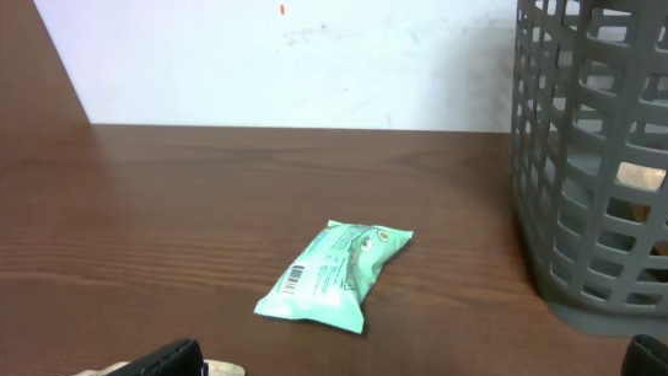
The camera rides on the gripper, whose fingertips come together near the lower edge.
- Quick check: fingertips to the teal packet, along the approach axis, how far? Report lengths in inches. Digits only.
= 6.7
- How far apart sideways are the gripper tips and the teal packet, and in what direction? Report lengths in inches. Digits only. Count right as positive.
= -2.0
